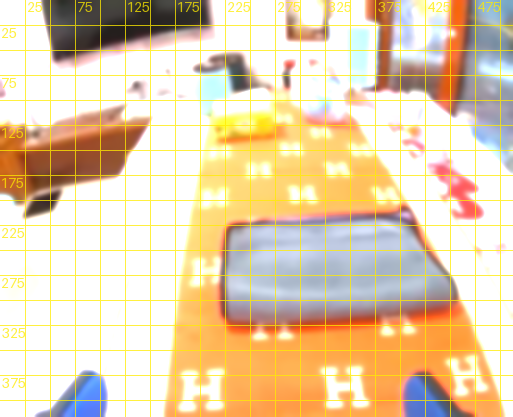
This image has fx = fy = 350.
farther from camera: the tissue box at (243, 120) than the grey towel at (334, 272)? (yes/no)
Yes.
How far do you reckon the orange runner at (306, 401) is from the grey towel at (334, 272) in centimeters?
17.8
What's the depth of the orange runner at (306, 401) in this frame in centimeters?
31.5
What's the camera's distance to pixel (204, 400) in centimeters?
32.1
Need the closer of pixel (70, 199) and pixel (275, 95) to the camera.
pixel (275, 95)
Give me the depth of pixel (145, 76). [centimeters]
223.4
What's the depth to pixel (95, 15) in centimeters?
189.8
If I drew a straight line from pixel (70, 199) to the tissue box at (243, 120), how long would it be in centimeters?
176.6
